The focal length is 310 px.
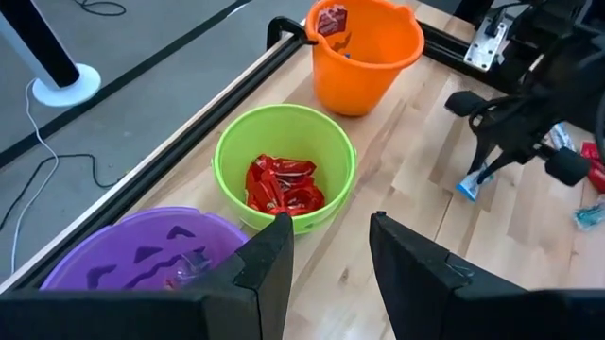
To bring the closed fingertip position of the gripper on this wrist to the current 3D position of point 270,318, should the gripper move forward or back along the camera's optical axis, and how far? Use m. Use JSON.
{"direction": "back", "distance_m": 0.039}

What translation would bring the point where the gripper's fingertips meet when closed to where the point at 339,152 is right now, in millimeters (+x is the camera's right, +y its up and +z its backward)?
(30, 43, -249)

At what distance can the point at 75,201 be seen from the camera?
123.0 centimetres

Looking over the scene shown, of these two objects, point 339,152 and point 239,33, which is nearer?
point 339,152

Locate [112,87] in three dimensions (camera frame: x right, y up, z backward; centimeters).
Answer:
(-98.3, 43.9, -155.1)

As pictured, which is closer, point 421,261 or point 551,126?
point 421,261

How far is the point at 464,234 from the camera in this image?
42.6 centimetres

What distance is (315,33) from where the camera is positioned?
0.396 m

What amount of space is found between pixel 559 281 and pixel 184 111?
151.5 cm

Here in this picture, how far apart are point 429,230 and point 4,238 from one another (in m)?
1.492

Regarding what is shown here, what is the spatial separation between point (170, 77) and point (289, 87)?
133.7cm

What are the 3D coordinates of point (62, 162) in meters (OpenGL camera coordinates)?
(-1.051, 0.044, -1.313)

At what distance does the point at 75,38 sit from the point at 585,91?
2.219 m

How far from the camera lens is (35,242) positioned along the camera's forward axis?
3.740 feet

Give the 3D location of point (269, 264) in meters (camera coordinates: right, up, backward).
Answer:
(-0.008, -0.021, -0.069)

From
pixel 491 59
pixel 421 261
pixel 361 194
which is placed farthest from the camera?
pixel 491 59

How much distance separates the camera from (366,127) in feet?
1.665

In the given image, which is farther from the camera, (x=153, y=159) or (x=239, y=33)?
(x=239, y=33)

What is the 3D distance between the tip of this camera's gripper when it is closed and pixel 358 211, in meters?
0.327

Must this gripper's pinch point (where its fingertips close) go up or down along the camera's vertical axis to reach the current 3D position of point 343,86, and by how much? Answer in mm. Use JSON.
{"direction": "up", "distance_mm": 142}

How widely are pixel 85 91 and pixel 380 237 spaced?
183.3 cm

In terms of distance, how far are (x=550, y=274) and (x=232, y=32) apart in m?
1.925

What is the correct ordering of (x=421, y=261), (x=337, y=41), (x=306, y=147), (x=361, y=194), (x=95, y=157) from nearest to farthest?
(x=421, y=261)
(x=306, y=147)
(x=361, y=194)
(x=337, y=41)
(x=95, y=157)

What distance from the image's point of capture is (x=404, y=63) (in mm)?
393

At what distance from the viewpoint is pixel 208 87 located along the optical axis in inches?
63.33

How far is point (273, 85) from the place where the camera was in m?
0.532

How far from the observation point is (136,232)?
0.270 m
